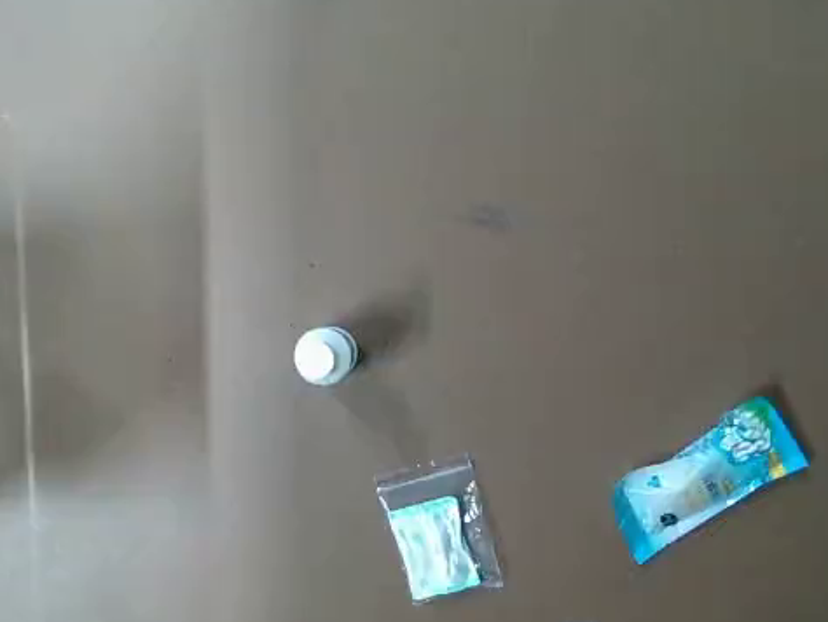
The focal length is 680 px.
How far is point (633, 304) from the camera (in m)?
0.59
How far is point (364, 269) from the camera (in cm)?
59.5
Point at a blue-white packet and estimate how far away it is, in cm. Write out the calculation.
Position in the image: (662, 500)
Endpoints: (621, 525), (786, 427)
Apparent size = √((786 - 621)² + (525 - 427)²) = 192 px
Physical size ≈ 16.6 cm
Depth = focal length × physical size / apparent size = 680 × 16.6 / 192 = 58.8 cm
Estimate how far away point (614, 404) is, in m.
0.60
